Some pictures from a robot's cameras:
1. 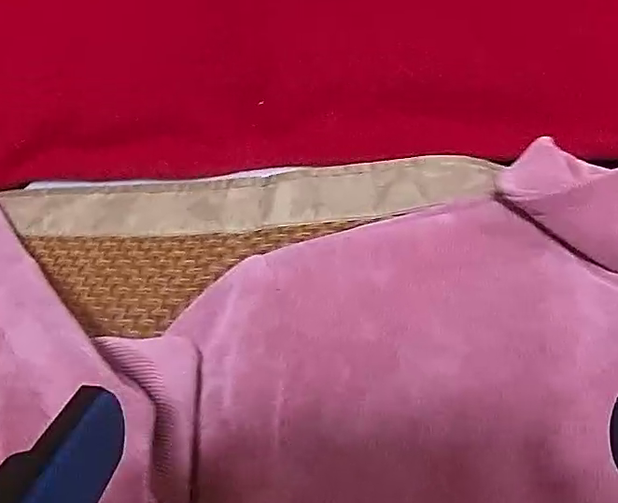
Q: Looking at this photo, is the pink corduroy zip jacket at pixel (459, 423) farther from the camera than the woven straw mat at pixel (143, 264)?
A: no
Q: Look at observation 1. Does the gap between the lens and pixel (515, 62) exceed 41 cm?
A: no
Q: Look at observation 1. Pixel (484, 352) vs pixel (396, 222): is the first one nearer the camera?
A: yes
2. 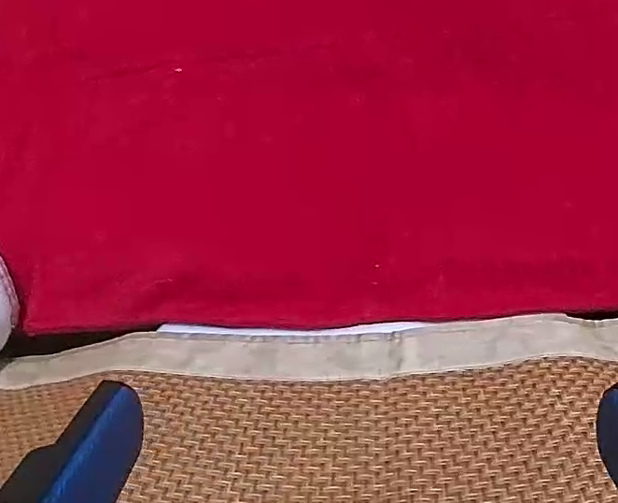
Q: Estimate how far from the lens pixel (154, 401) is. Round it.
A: 37 cm
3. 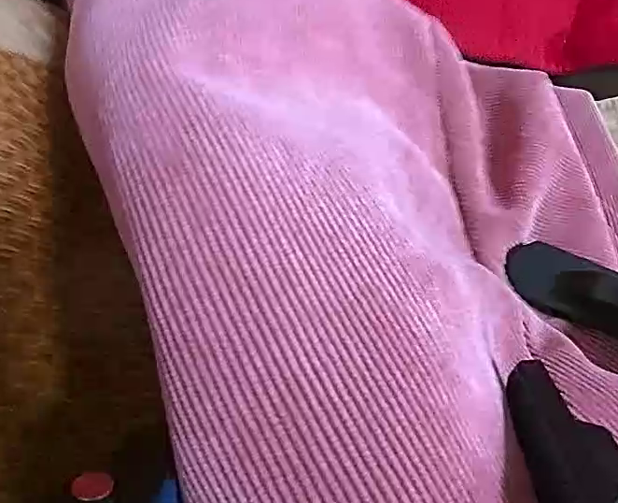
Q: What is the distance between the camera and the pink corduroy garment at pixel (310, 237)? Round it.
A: 11 cm
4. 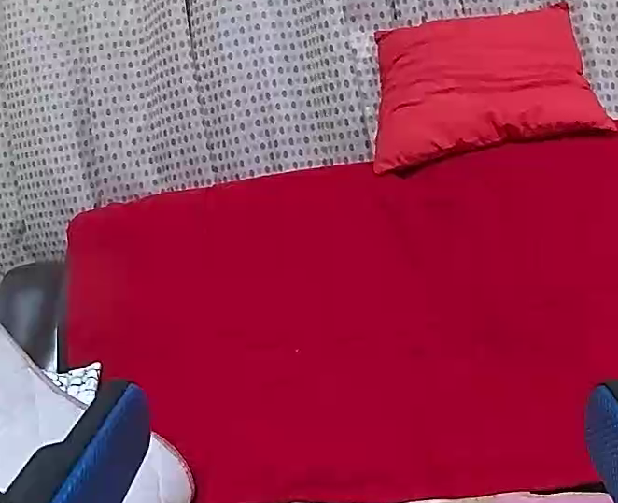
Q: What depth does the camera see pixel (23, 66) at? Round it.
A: 119 cm
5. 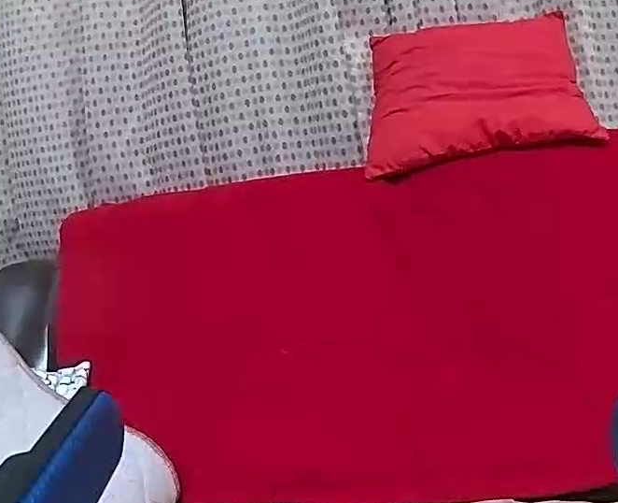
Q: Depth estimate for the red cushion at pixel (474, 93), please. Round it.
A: 93 cm
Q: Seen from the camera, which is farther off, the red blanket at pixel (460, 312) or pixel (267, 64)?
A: pixel (267, 64)
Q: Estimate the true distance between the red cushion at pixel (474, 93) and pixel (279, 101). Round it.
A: 40 cm
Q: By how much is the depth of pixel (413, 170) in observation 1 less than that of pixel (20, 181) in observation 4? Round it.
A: 97 cm
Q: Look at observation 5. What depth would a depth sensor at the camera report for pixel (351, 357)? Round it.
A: 84 cm
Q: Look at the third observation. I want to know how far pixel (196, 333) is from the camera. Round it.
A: 10 cm
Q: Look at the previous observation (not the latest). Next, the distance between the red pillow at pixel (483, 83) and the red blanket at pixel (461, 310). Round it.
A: 40 cm
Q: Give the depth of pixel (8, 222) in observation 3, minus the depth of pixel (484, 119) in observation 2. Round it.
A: -32 cm
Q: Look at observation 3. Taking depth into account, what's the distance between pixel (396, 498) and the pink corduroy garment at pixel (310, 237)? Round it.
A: 5 cm
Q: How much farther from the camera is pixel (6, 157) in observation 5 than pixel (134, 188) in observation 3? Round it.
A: 115 cm
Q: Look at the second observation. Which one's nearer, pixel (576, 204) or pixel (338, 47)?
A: pixel (576, 204)
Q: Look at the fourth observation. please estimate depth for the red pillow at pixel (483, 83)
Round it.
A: 93 cm
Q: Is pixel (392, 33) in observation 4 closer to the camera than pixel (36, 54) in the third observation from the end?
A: no
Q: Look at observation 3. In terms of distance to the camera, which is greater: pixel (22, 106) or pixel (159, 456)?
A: pixel (22, 106)
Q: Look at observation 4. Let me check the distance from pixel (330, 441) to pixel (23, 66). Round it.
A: 108 cm
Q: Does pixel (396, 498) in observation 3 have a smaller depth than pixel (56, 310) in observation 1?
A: yes
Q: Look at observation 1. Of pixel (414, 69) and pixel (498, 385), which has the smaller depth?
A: pixel (498, 385)
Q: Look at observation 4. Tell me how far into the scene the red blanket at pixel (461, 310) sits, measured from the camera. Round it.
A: 81 cm
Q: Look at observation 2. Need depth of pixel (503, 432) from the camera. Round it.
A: 31 cm
